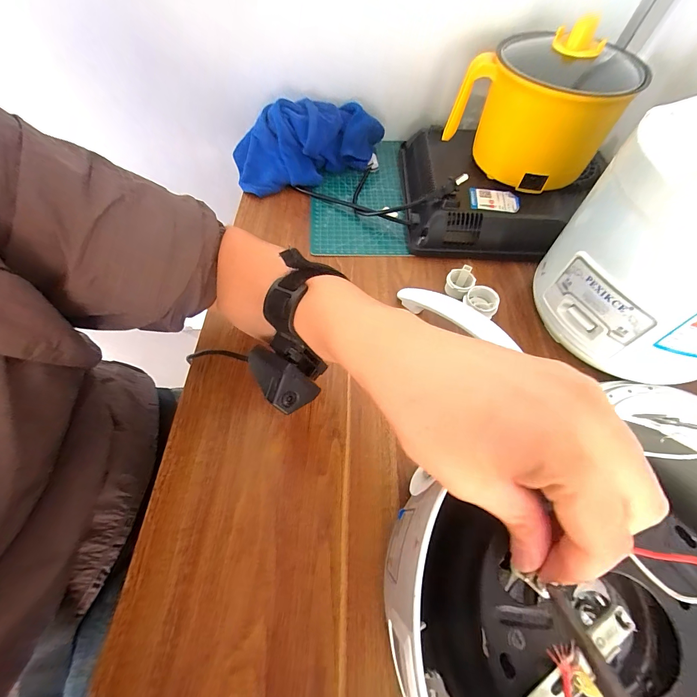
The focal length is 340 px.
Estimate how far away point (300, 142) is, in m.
0.50
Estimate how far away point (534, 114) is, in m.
0.37
